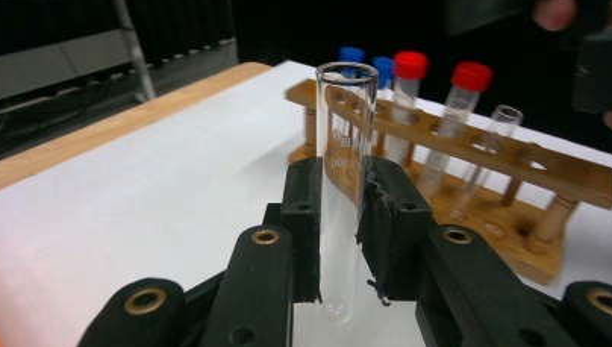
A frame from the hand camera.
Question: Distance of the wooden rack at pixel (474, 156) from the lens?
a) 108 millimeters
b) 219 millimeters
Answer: b)

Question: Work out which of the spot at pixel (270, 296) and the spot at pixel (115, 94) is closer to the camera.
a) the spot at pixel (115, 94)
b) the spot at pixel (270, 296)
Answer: b)

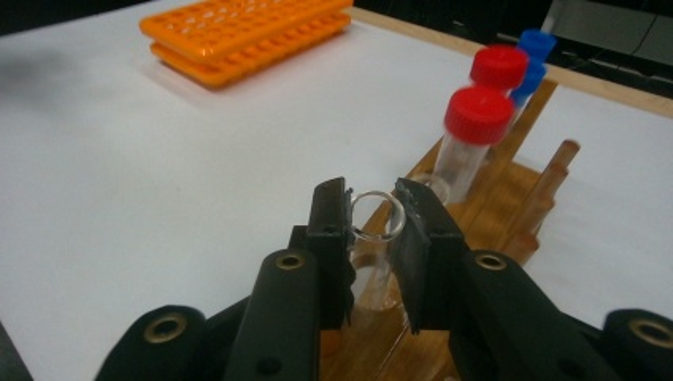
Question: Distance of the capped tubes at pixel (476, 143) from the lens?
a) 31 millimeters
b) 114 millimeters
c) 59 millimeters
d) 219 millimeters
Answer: b)

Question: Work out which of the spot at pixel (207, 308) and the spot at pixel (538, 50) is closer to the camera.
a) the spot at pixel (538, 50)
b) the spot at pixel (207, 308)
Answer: a)

